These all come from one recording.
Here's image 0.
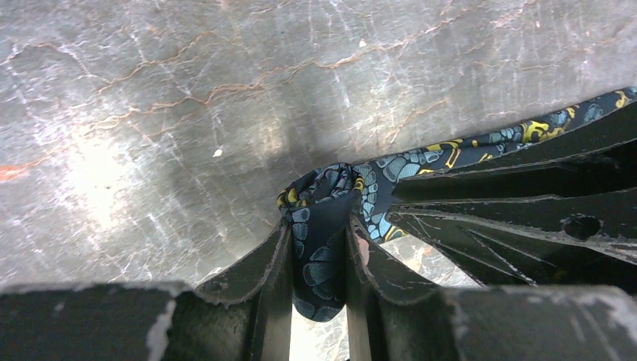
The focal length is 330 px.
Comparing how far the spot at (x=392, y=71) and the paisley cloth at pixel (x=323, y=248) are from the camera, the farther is the spot at (x=392, y=71).
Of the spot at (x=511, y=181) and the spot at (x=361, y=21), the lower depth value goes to the spot at (x=511, y=181).
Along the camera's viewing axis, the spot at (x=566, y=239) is 10 cm out.
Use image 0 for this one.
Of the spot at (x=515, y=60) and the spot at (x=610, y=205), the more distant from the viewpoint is the spot at (x=515, y=60).
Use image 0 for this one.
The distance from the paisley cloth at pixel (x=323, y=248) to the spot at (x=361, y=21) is 14 cm.
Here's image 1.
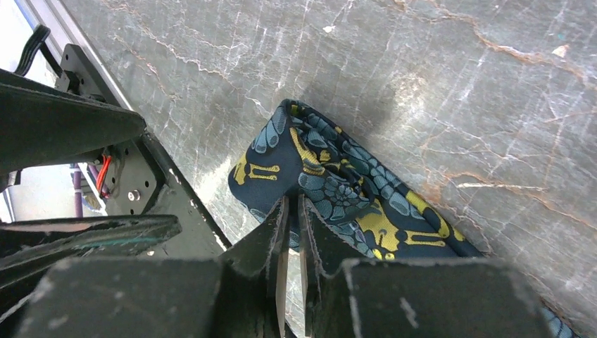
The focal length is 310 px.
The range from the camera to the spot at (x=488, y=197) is 14 cm.
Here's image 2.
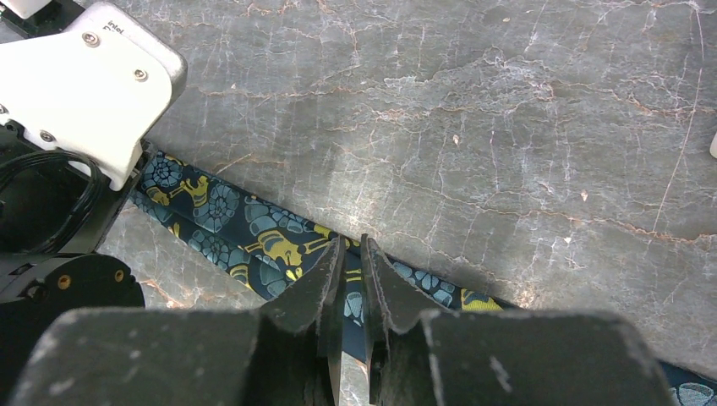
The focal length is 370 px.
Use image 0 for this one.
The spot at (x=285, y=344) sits 10 cm from the camera.
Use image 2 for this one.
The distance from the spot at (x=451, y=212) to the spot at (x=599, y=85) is 10 cm.
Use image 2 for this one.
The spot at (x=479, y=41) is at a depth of 21 cm.
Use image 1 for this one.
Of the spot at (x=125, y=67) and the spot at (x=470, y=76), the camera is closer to the spot at (x=470, y=76).
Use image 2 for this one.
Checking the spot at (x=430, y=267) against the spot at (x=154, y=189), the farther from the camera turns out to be the spot at (x=154, y=189).
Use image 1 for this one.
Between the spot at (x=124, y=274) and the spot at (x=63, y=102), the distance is 15 cm.
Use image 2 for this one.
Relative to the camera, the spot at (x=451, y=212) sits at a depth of 21 cm.
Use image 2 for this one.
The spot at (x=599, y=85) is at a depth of 19 cm.
